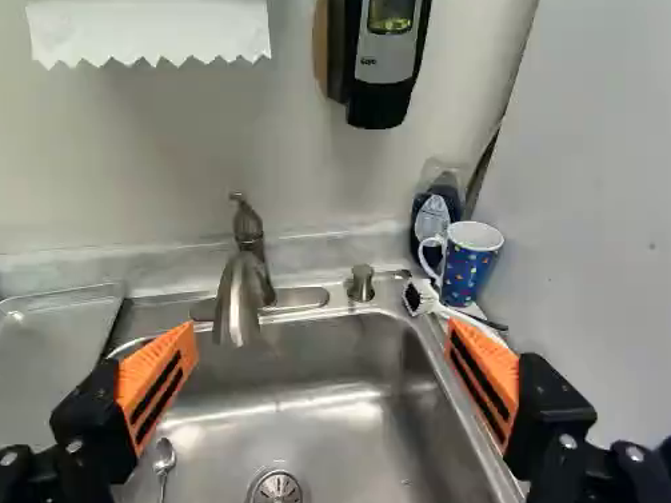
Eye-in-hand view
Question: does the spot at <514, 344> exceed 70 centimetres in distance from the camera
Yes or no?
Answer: No.

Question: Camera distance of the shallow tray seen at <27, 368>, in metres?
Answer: 0.473 metres.

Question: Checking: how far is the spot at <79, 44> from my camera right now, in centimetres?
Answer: 25.5 centimetres.

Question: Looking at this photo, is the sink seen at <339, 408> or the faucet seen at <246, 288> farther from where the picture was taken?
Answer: The sink.

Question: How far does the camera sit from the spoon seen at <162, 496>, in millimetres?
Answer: 524 millimetres.

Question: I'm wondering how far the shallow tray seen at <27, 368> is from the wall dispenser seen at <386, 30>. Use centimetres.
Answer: 72.1 centimetres.

